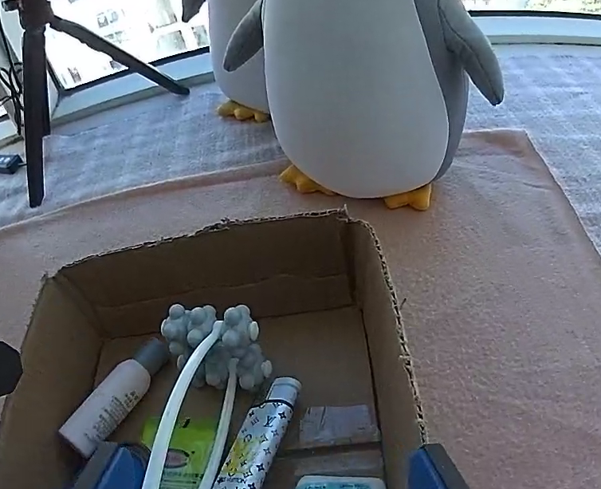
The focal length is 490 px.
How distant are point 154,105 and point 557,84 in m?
0.411

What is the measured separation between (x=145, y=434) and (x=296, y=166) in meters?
0.196

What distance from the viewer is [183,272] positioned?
0.813ft

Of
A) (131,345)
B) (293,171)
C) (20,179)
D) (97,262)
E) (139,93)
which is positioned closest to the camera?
(97,262)

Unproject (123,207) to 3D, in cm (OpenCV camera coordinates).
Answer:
(-14.0, -3.3, 37.4)

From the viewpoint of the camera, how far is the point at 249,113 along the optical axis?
43.4 centimetres

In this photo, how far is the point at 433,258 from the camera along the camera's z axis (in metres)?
0.285

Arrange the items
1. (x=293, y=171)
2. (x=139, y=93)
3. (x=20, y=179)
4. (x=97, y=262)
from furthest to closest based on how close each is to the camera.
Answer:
(x=139, y=93), (x=20, y=179), (x=293, y=171), (x=97, y=262)

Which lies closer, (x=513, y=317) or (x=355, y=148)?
(x=513, y=317)

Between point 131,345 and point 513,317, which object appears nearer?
point 513,317

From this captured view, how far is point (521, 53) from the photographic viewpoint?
47.0 centimetres

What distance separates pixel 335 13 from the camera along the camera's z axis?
9.29 inches

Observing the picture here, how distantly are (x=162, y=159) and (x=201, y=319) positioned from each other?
9.59 inches

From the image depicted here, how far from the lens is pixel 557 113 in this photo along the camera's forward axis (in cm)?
38.0

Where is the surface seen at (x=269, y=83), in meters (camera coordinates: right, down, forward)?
(-0.018, -0.101, 0.296)

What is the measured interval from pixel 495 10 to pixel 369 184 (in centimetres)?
39.7

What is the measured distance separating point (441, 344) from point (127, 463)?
18.2 centimetres

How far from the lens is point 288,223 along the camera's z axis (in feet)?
0.758

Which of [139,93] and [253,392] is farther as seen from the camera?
[139,93]

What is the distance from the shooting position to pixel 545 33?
0.482 meters

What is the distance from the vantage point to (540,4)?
1.671ft

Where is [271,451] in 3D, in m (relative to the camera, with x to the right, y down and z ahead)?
(-0.012, 0.086, 0.192)

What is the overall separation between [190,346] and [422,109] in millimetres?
176
